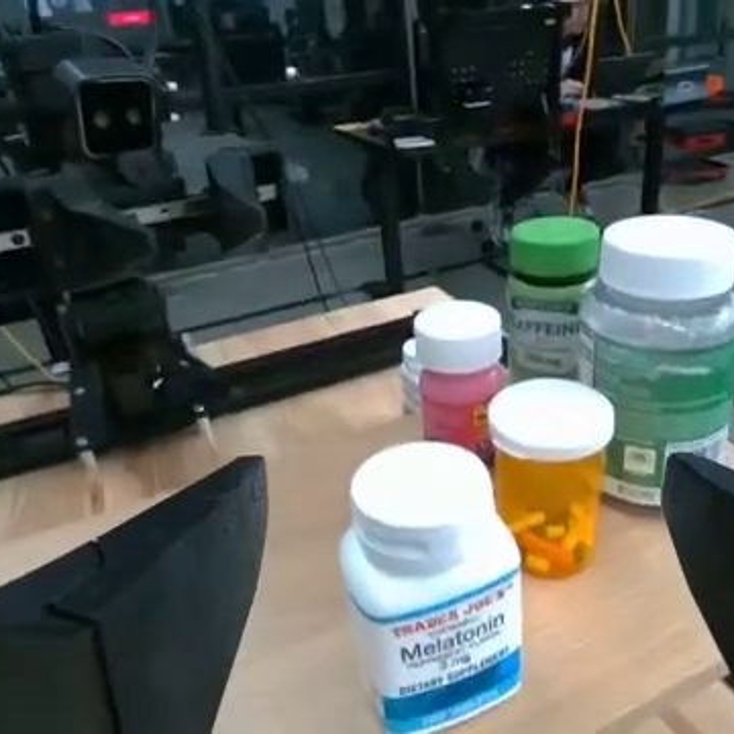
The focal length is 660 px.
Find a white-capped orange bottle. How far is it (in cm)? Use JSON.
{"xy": [549, 476], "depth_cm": 23.3}
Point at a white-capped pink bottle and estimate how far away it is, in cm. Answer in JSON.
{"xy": [457, 382], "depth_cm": 28.6}
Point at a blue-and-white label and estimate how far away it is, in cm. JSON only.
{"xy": [453, 657], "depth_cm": 19.2}
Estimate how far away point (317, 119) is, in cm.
336.7
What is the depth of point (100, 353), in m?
0.590
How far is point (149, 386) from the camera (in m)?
0.619
